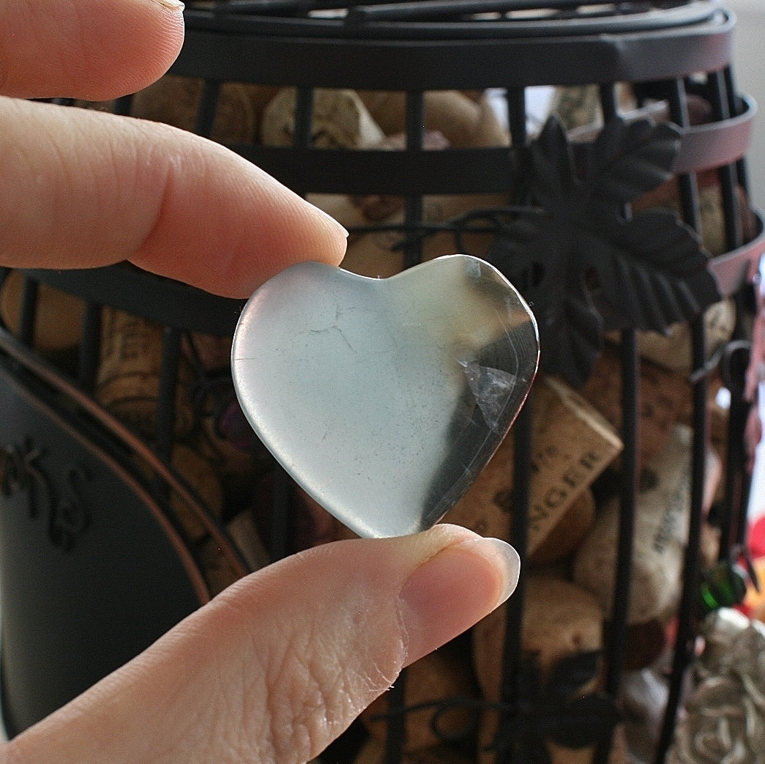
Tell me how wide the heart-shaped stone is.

32 millimeters

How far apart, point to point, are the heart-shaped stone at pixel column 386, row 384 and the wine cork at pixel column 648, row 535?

117 millimeters

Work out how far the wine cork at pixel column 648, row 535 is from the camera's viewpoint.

285 millimeters

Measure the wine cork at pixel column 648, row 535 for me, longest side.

38 millimeters

